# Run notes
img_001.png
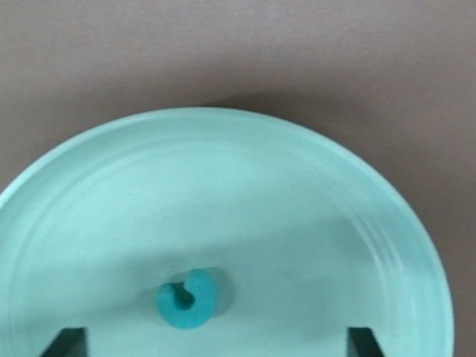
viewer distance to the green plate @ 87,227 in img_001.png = 21 centimeters
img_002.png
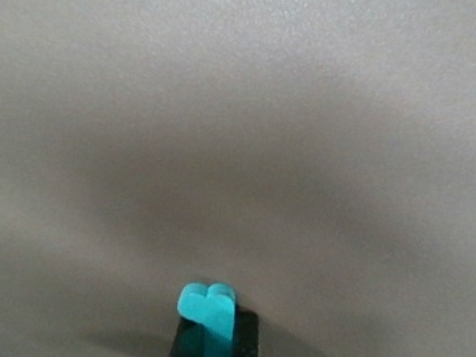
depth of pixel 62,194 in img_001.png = 20 centimeters
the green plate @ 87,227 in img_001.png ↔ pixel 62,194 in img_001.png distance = 2 centimeters
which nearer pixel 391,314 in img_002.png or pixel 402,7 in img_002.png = pixel 402,7 in img_002.png
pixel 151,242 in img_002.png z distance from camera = 15 centimeters
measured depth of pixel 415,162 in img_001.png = 21 centimeters
